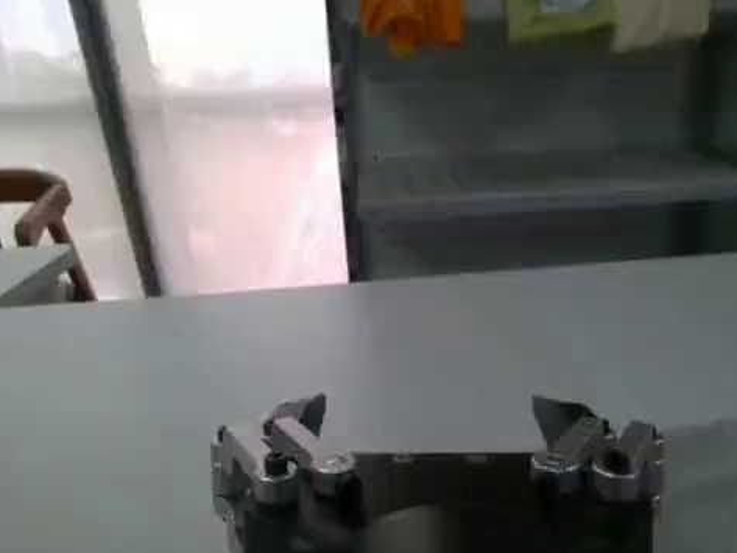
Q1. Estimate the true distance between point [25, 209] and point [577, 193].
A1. 1559 mm

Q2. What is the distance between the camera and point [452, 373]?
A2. 364 mm

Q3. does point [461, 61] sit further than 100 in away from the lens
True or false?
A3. false

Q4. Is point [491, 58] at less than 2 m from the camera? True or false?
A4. true

